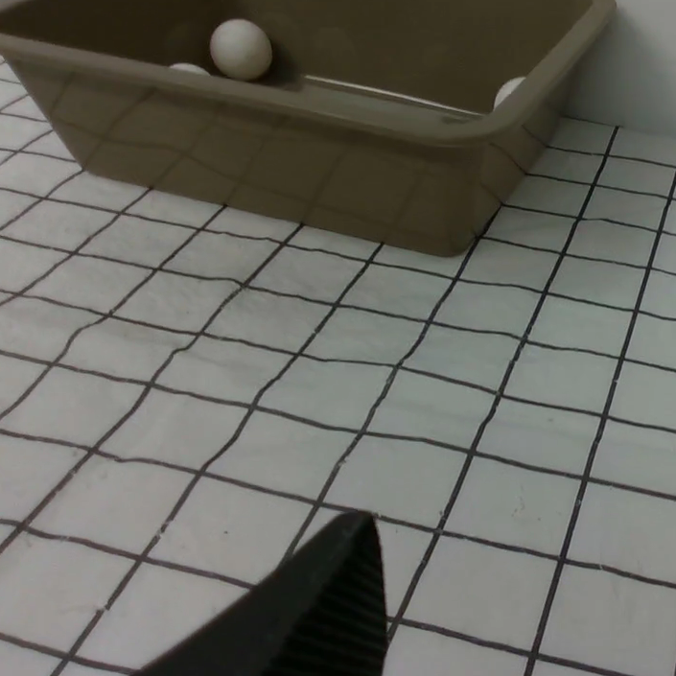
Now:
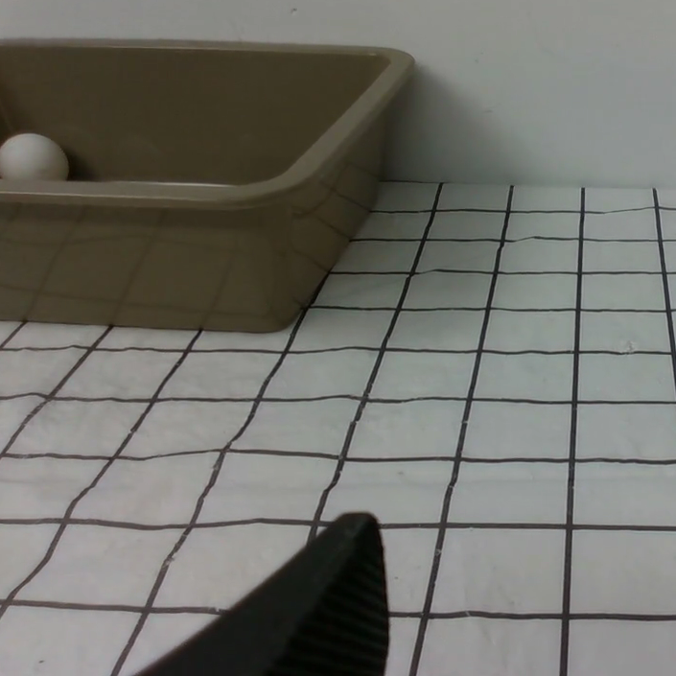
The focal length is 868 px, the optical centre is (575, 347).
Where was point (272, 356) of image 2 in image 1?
[444, 281]
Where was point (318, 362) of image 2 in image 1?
[485, 295]
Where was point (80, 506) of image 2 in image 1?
[266, 396]
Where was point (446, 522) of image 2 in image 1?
[588, 476]
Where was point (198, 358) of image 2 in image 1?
[379, 270]
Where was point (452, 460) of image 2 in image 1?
[599, 417]
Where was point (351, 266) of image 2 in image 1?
[523, 201]
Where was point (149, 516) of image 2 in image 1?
[326, 416]
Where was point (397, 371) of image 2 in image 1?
[556, 317]
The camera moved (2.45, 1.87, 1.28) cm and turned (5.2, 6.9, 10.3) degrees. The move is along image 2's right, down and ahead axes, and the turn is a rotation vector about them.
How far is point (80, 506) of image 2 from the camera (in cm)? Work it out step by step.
In image 1: (266, 396)
Lens distortion: small
Without the rotation = (266, 396) rotated by (-5.2, -6.9, -10.3) degrees = (160, 548)
Disparity in x = 160 − 80 = 80 px
Pixels from centre = 160 − 575 = -415 px
Depth = (focal length × move right − pixels from centre × move ahead) / disparity = (868 × 2.45 − (-415) × 1.28) / 80 = (2126.6 − (-531.2)) / 80 = 2657.8 / 80 = 33.2 cm
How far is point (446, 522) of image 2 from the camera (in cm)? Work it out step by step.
In image 1: (588, 476)
Lens distortion: small
Without the rotation = (588, 476) rotated by (-5.2, -6.9, -10.3) degrees = (514, 563)
Disparity in x = 514 − 446 = 68 px
Pixels from centre = 514 − 575 = -61 px
Depth = (focal length × move right − pixels from centre × move ahead) / disparity = (868 × 2.45 − (-61) × 1.28) / 68 = (2126.6 − (-78.08)) / 68 = 2204.68 / 68 = 32.4 cm
